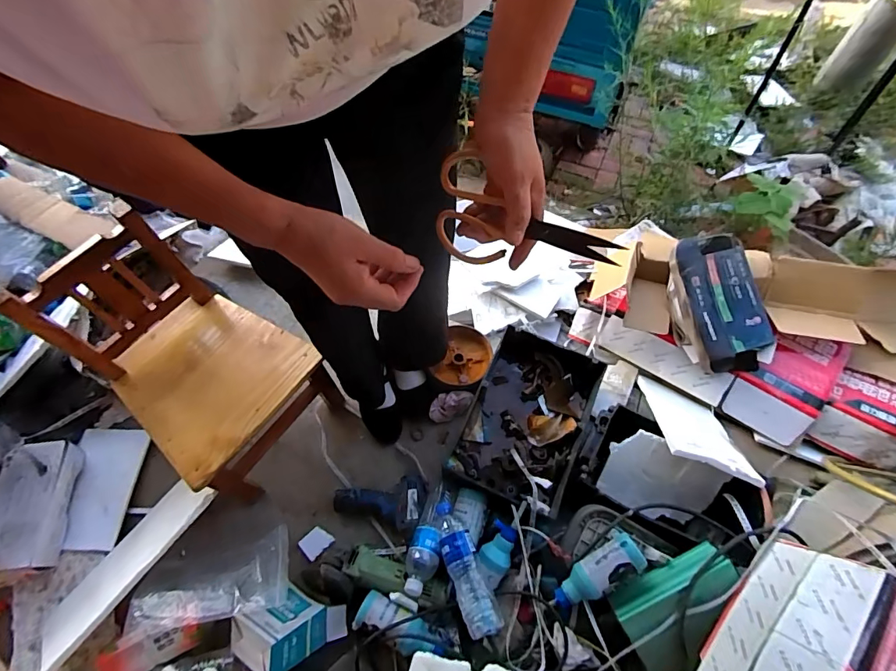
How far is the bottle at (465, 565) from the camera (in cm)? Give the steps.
Opposite edges: (448, 506), (493, 635)
Actual size ≈ 25.2 cm
Size in pixels = √((493 - 448)² + (635 - 506)²) = 137 px
Focal length ≈ 460 px
Distance = focal length × actual size / size in pixels = 460 × 25.2 / 137 = 84.6 cm
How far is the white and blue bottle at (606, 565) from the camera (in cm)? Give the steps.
Opposite edges: (554, 601), (639, 548)
Actual size ≈ 18.2 cm
Size in pixels = √((639 - 554)² + (601 - 548)²) = 100 px
Distance = focal length × actual size / size in pixels = 460 × 18.2 / 100 = 83.7 cm
